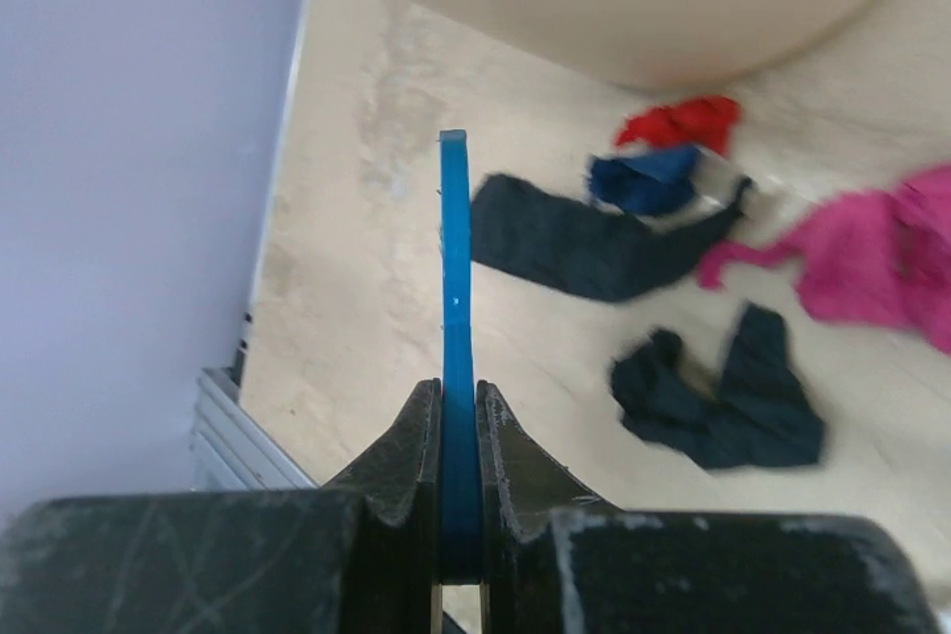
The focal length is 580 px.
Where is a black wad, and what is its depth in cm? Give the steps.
Location: (721, 396)
Edge pixels: (628, 429), (797, 379)
Size in pixels = √((797 − 628)² + (429 − 379)²) = 176 px
Physical size ≈ 7.4 cm
Depth = focal length × physical size / size in pixels = 580 × 7.4 / 176 = 24.4 cm
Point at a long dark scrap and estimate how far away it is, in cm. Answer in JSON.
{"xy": [583, 245], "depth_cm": 29.2}
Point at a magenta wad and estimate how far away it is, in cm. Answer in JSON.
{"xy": [913, 251], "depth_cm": 20.2}
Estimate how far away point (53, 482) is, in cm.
53.2
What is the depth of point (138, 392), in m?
0.557
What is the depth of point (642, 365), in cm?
27.1
